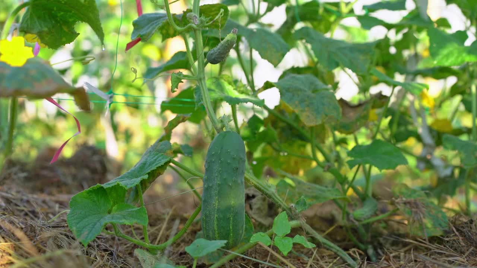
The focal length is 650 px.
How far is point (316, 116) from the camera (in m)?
0.860
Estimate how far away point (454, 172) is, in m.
1.073
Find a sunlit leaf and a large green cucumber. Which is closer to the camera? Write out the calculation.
Sunlit leaf: at (337, 51), depth ~ 94.2 cm
Large green cucumber: at (224, 189), depth ~ 70.4 cm
Depths: 70.4 < 94.2
Closer to the camera: large green cucumber
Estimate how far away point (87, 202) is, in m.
0.711
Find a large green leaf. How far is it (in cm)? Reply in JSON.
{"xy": [117, 196], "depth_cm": 73.0}
